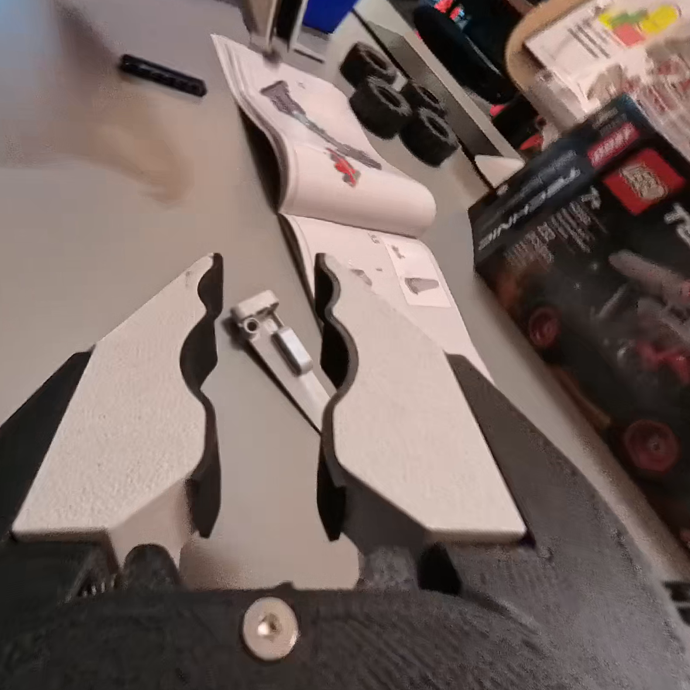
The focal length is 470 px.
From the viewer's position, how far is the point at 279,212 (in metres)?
0.267

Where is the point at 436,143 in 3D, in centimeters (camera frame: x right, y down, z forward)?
(8.0, -18.8, 43.9)

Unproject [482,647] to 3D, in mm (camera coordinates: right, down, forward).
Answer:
(13, 30, 54)

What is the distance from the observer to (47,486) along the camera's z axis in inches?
2.52

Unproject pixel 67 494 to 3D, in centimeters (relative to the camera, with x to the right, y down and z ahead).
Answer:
(-4.0, 2.1, 6.4)

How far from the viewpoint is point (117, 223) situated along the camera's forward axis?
0.632ft

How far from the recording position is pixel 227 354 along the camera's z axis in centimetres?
19.8

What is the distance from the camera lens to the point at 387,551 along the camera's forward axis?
6.4cm

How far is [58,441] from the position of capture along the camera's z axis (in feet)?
0.229

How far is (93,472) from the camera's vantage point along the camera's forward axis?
0.219 ft

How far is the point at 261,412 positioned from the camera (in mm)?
195

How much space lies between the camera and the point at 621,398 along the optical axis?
0.357 m
